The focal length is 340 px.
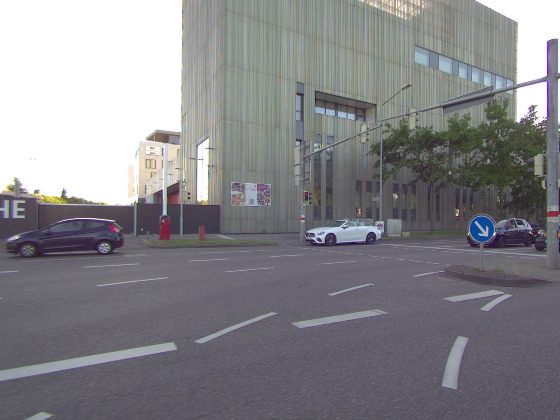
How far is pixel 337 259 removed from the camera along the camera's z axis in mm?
11058

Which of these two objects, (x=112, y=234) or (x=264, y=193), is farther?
(x=264, y=193)

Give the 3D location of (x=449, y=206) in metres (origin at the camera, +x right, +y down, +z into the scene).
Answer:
(19.78, -0.39, 38.87)

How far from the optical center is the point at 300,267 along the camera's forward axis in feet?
30.3

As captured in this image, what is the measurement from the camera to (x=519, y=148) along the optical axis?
2943 cm

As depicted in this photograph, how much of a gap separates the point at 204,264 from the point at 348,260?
4430mm

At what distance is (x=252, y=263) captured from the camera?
1049 centimetres

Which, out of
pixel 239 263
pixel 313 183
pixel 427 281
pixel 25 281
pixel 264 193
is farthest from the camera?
pixel 313 183

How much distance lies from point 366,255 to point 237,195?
16597 mm

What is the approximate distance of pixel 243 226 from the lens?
27.8 metres

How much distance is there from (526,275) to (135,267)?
380 inches

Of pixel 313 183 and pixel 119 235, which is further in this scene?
pixel 313 183

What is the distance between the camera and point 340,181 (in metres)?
31.9

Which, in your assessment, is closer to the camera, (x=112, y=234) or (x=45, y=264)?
(x=45, y=264)

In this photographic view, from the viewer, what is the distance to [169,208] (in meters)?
25.7

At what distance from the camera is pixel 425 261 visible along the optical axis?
33.5 ft

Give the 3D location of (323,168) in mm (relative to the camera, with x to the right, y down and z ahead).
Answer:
(3950, -3585, 31098)

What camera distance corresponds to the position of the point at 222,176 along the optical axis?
2704cm

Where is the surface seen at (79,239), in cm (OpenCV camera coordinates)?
(-788, 114, 1422)

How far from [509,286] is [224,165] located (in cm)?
2273

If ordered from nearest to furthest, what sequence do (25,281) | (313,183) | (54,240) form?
(25,281) < (54,240) < (313,183)

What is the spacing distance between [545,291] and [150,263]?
404 inches

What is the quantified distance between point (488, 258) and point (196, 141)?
29464mm
